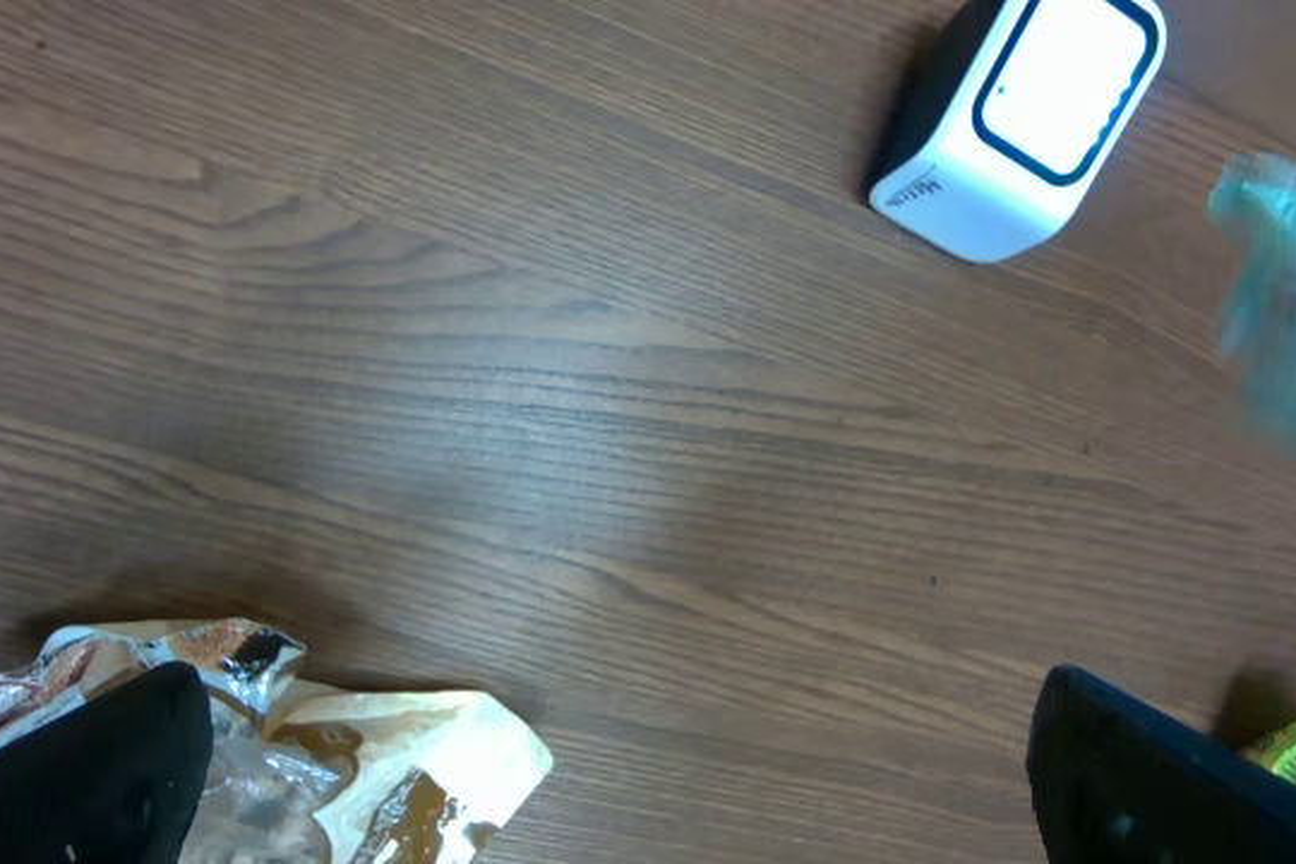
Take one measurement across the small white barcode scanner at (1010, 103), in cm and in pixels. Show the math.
Actual span ~ 10.3 cm
Endpoints: (929, 56), (1105, 159)
Span in the image = sqrt((1105 - 929)**2 + (159 - 56)**2) = 204 px
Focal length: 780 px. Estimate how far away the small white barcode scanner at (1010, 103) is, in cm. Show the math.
Depth = focal length * actual span / span in the image = 780 * 10.3 / 204 = 39.4 cm
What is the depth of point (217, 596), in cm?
32.8
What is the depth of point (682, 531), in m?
0.390
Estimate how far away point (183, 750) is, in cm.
8.3
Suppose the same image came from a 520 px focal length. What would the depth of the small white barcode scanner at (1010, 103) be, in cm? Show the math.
Depth = focal length * actual span / span in the image = 520 * 10.3 / 204 = 26.3 cm
